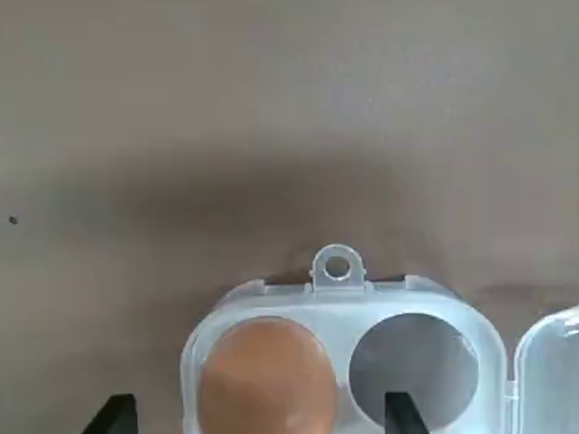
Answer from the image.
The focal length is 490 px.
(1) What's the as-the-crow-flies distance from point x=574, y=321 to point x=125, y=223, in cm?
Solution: 14.9 centimetres
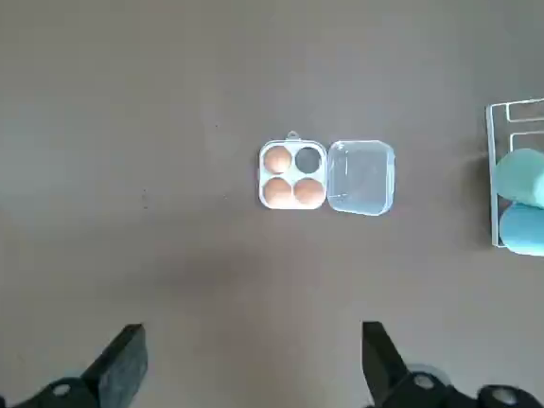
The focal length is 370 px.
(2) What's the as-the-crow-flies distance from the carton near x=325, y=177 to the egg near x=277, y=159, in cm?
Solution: 7.8 centimetres
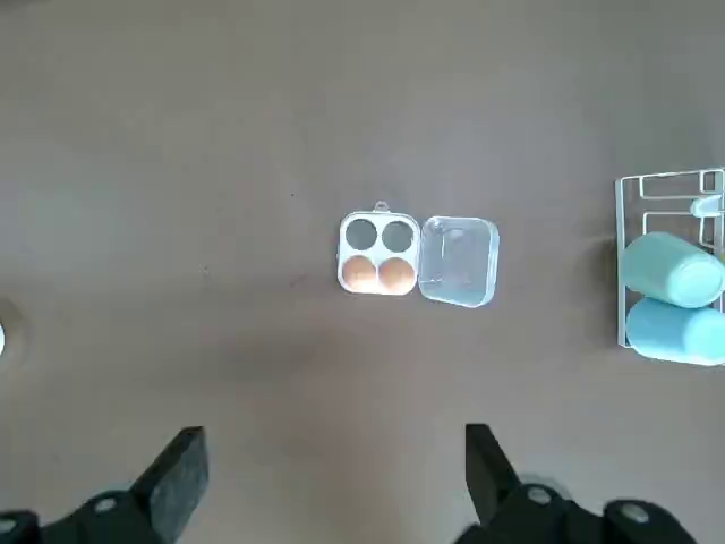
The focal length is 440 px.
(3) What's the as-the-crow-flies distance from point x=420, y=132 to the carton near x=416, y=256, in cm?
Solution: 16.2 centimetres
